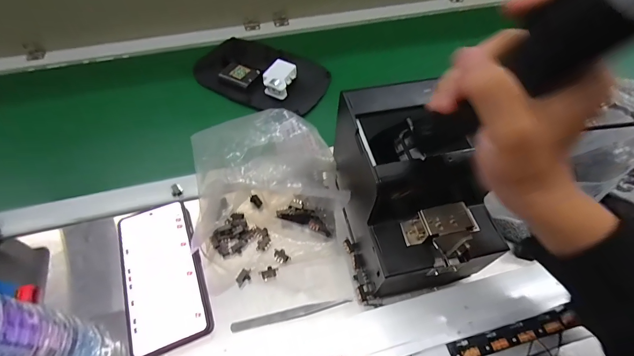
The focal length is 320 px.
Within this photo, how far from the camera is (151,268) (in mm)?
363

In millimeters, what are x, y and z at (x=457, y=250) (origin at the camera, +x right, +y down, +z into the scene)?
(133, 69, 303)

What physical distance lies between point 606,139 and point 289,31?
0.536 meters

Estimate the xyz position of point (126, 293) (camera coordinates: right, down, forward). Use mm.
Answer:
(-205, 124, 346)

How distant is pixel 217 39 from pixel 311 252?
1.557 ft

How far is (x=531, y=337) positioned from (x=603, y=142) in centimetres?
21.4

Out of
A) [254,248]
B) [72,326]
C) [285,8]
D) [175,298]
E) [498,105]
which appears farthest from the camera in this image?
[285,8]

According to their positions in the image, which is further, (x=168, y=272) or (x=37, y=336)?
(x=168, y=272)

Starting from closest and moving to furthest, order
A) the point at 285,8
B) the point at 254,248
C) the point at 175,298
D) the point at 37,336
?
the point at 37,336
the point at 175,298
the point at 254,248
the point at 285,8

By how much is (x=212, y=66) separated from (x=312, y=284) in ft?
1.338

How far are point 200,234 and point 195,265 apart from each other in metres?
0.035

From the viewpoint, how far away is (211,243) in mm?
382

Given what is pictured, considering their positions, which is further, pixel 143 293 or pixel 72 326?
pixel 143 293

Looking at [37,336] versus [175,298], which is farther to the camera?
[175,298]

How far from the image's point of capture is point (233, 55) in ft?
1.890

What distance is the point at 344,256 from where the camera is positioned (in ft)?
1.239

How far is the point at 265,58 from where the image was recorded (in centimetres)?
57.9

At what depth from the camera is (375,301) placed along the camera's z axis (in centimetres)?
35.1

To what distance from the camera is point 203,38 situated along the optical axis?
25.18 inches

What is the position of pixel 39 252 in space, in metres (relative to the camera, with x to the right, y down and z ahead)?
(-0.376, 0.101, 0.435)

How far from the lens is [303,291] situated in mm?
361

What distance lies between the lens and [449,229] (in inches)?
11.61

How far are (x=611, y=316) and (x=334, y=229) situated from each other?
0.256 meters
